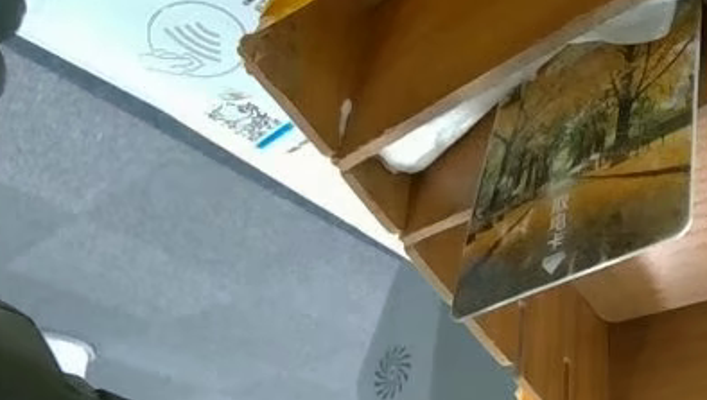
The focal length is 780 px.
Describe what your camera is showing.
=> A card printed with an autumn tree scene rests at a brown wooden compartment organizer, beside a white surface with a contactless-style symbol and a grey patterned area.
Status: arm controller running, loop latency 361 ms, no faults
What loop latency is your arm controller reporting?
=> 361 ms
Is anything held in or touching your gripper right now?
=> Nothing that can be seen
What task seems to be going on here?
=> You seem to be picking up or placing a card at a wooden organizer with compartments.
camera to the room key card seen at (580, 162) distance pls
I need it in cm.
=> 14.2cm
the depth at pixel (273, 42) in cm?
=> 19.1cm
